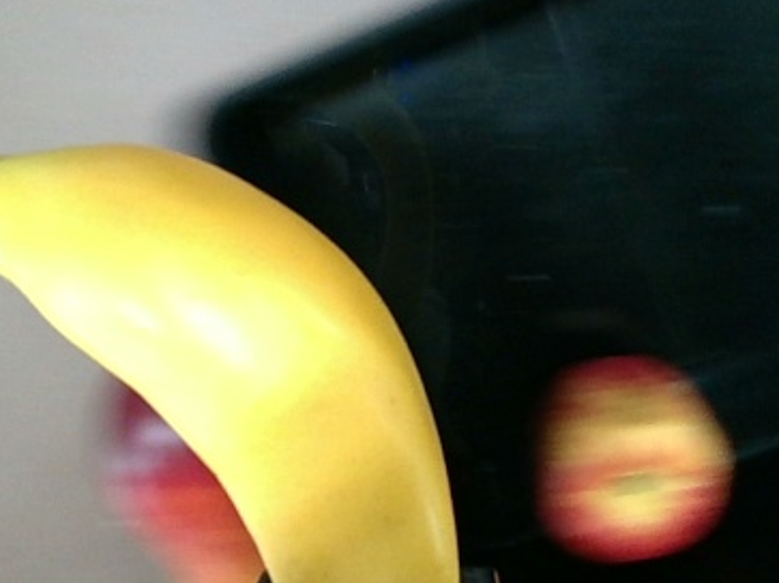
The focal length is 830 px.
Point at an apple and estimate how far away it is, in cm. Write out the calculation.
Position in the image: (636, 455)
Edges: (635, 356), (635, 560)
Size in pixels = 560 - 356 = 204 px
True size ~ 8.1 cm
Distance = focal length * true size / size in pixels = 830 * 8.1 / 204 = 33.0 cm
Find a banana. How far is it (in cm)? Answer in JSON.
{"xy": [194, 283], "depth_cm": 11.5}
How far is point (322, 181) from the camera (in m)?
0.323
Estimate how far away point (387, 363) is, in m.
0.126
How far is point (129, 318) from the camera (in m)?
0.115
